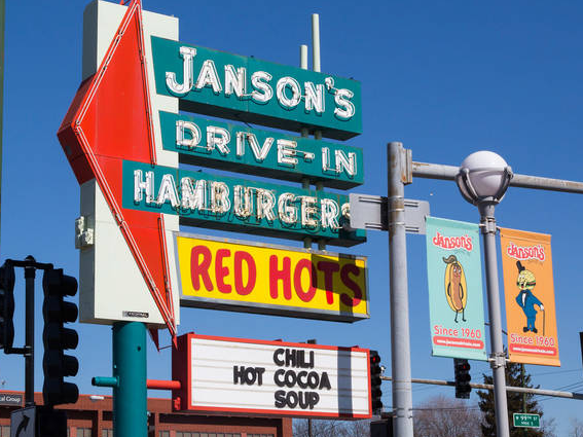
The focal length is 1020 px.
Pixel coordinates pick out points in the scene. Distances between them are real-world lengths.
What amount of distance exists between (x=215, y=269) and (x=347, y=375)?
3904 mm

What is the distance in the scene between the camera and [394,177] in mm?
16128

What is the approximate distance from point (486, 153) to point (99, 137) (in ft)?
25.7

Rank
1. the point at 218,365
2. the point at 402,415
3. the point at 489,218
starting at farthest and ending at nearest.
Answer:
the point at 218,365, the point at 489,218, the point at 402,415

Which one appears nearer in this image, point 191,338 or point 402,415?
point 402,415

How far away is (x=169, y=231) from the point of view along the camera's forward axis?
20.8 metres

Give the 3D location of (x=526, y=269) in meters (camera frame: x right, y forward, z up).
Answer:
(5.33, 23.24, -1.16)

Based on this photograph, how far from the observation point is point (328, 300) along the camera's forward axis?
73.7 feet

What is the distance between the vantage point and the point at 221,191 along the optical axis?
71.1 ft

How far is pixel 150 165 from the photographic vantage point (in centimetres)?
2079

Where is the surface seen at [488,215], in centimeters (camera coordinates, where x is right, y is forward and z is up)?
(336, 1748, 5)

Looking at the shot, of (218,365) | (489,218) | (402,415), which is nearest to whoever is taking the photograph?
(402,415)

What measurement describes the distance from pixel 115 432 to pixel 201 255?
158 inches

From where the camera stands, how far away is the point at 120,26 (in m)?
21.2

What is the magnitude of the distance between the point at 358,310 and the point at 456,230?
9.90ft

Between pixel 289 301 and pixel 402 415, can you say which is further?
pixel 289 301

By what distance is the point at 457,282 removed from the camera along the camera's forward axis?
20782mm

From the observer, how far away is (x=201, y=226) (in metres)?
21.8

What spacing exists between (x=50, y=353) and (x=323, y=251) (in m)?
9.47

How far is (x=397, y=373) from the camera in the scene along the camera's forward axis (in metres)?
14.9

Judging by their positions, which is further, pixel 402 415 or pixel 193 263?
pixel 193 263

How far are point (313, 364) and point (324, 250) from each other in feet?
8.64

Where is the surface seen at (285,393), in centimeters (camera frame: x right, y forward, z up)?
(-13, 2153, -370)
